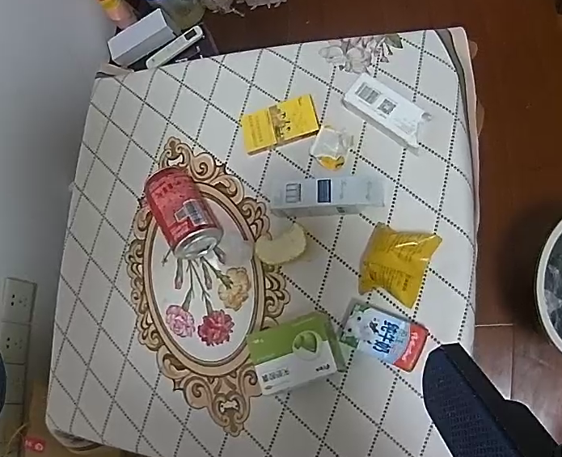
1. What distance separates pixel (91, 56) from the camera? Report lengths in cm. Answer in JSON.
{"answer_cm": 116.5}
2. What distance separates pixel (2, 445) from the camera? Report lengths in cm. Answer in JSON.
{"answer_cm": 83.8}
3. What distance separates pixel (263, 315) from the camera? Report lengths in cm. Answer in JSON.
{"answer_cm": 59.3}
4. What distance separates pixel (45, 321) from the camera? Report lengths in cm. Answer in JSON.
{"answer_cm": 99.9}
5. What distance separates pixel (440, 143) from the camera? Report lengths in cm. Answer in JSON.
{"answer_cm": 57.7}
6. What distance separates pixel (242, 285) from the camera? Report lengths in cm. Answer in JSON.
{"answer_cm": 61.0}
